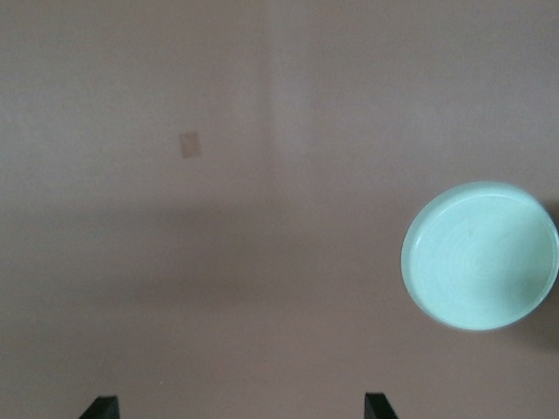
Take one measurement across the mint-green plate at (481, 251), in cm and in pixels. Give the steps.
Actual span ~ 17.8 cm
Edge pixels: (481, 182), (481, 329)
Apparent span = 329 - 182 = 147 px
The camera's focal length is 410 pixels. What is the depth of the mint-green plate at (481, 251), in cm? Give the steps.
Distance = focal length * actual span / apparent span = 410 * 17.8 / 147 = 49.6 cm
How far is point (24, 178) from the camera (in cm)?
52.0
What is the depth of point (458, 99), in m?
0.458
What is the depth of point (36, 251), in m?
0.539
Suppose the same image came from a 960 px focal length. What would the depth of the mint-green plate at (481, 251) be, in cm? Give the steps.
Distance = focal length * actual span / apparent span = 960 * 17.8 / 147 = 116.2 cm
